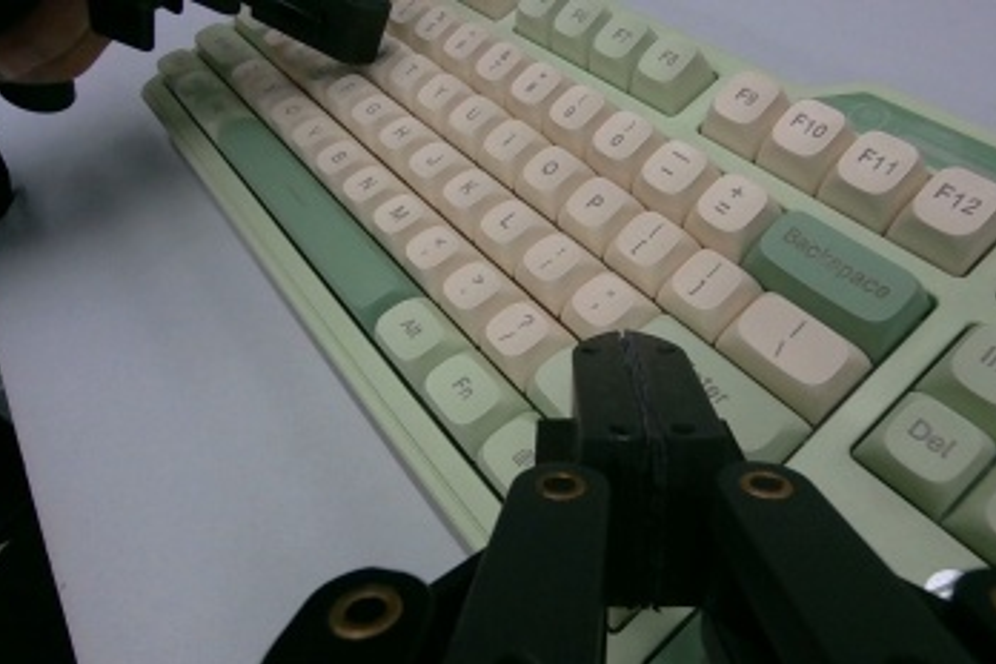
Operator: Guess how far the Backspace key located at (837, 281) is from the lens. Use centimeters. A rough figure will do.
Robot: 13
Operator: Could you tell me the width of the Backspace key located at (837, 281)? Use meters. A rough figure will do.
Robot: 0.02
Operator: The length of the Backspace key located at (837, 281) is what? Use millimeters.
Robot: 36
